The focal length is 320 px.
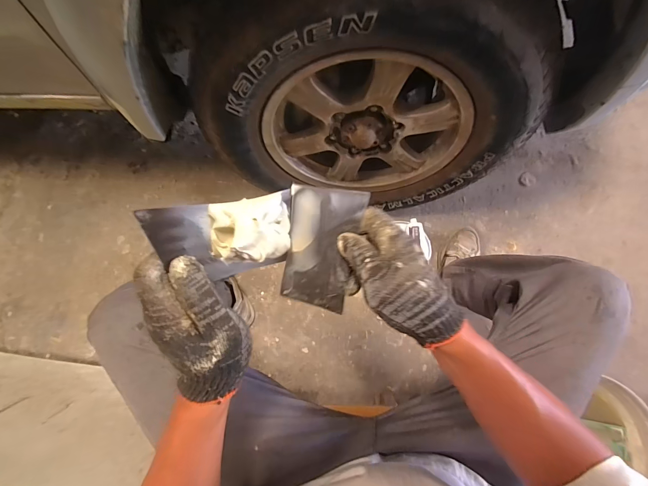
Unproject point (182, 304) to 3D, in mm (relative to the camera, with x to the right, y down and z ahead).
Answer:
(-103, 45, 231)

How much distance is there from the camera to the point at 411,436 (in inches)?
16.17

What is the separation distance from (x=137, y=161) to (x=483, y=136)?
101.6 cm

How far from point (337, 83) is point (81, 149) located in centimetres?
92.8

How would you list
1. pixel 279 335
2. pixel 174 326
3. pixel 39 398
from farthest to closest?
pixel 279 335 → pixel 39 398 → pixel 174 326

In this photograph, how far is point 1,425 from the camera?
527 millimetres

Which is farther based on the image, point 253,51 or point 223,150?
point 223,150

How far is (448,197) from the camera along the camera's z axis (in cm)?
101.0

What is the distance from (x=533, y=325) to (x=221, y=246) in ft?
1.381

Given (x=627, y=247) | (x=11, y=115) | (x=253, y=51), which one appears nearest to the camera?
(x=253, y=51)

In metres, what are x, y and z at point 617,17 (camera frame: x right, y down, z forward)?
(0.418, -0.321, 0.456)

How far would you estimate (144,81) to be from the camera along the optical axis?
0.550 m

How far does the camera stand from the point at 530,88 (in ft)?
1.690

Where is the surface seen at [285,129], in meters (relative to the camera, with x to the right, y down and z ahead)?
(-0.084, -0.251, 0.704)

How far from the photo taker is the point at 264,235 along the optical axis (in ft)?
0.866

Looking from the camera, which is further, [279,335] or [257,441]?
[279,335]

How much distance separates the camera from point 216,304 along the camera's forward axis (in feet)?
0.782

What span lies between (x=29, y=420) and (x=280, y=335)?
1.657 feet

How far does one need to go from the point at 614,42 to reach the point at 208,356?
0.694 m

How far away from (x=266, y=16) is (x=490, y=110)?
0.404 metres

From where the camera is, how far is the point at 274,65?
49.1 cm

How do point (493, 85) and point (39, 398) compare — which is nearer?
point (493, 85)

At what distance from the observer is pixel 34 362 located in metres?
0.715
